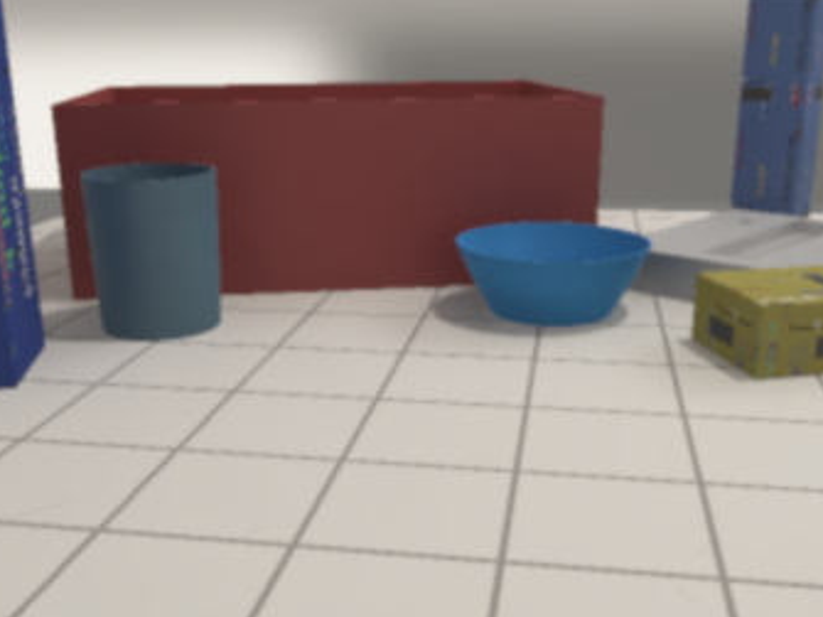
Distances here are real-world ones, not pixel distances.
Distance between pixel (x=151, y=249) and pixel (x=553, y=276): 16.7 centimeters
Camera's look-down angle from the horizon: 16 degrees
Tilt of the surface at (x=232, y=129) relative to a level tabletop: 90 degrees
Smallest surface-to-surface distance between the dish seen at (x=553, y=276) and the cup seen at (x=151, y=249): 10.6 centimeters
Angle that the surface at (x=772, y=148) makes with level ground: 90 degrees
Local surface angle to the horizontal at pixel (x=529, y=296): 62 degrees
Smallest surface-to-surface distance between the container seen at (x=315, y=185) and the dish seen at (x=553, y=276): 0.5 centimeters
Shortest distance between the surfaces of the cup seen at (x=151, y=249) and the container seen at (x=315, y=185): 1.9 centimeters
